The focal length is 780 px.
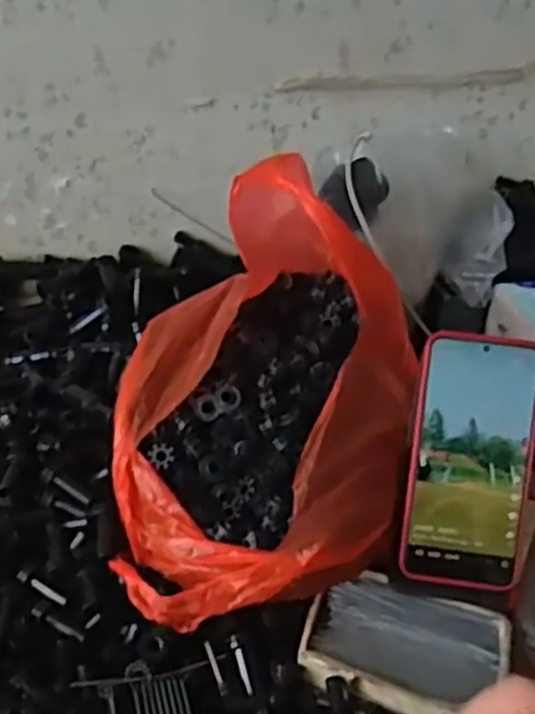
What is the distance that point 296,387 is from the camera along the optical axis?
0.556 metres

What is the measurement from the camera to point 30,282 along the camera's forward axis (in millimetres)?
757

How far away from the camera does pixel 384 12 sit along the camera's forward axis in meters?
0.737

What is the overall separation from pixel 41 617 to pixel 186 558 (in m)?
0.096

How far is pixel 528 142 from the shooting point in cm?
85.4

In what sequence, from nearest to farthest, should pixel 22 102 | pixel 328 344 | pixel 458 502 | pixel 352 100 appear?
pixel 458 502 → pixel 328 344 → pixel 22 102 → pixel 352 100

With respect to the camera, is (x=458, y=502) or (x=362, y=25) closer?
(x=458, y=502)

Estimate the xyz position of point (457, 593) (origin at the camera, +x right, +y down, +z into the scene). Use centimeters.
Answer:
(12.7, 15.9, 51.2)

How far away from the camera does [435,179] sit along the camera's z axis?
74.5cm

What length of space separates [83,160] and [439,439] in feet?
1.415

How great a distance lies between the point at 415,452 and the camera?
513 millimetres

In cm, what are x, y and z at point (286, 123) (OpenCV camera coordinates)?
(1.8, -22.5, 76.8)

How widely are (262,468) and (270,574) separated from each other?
80 mm

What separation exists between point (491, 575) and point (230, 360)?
0.232 m

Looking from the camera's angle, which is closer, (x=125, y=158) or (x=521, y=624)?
(x=521, y=624)

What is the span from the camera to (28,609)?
1.561 feet

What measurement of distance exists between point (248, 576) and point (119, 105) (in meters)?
0.454

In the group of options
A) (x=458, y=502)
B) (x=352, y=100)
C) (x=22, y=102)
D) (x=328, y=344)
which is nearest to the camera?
(x=458, y=502)

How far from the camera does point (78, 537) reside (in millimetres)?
509

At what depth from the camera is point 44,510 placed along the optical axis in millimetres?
510

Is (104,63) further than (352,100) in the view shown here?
No

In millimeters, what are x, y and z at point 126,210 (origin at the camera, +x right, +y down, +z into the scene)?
(-140, -144, 779)

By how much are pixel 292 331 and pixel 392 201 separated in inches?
7.72
